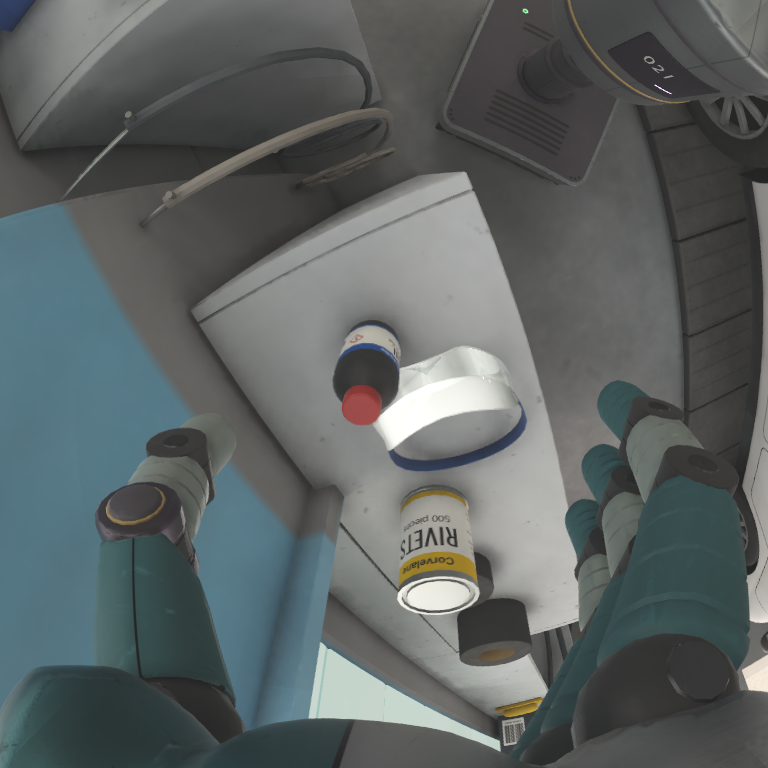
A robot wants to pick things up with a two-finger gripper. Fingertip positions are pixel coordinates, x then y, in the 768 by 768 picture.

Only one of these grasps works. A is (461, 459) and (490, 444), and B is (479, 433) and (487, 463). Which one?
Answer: B

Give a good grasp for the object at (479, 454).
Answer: [[473, 439], [478, 464]]

